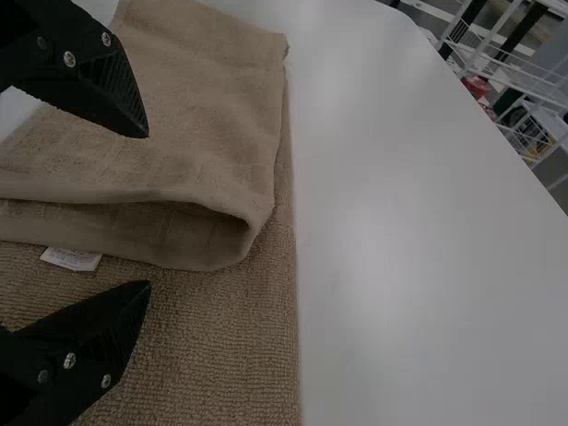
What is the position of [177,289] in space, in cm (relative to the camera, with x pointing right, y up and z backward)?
(-5.8, -4.2, -19.9)

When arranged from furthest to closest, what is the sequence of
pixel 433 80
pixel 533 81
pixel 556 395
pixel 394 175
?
pixel 533 81 > pixel 433 80 > pixel 394 175 > pixel 556 395

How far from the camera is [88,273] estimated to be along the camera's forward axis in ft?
0.623

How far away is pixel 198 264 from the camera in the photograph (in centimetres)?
21.1

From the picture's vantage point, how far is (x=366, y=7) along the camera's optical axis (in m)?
0.764

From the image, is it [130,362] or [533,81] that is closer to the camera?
[130,362]

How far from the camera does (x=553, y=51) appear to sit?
2186mm

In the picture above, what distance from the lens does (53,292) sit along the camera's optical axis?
0.178 m

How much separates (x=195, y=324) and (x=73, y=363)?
0.076 meters

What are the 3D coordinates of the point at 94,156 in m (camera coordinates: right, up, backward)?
(-0.124, 0.037, -0.237)

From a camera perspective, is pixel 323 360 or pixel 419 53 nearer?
pixel 323 360

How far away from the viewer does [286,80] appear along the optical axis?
0.414 m

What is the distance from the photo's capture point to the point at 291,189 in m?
0.293

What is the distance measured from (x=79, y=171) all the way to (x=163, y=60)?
175 mm

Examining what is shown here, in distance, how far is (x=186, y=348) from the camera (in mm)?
179

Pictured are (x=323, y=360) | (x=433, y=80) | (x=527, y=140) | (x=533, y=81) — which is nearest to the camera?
(x=323, y=360)

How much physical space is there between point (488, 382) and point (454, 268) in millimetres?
91

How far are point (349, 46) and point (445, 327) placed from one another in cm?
46.8

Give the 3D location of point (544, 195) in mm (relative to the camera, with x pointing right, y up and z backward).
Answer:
(328, 23, -452)

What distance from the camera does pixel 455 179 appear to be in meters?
0.402

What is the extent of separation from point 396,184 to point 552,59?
2.532m

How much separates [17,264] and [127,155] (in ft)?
0.318

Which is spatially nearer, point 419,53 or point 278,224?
point 278,224
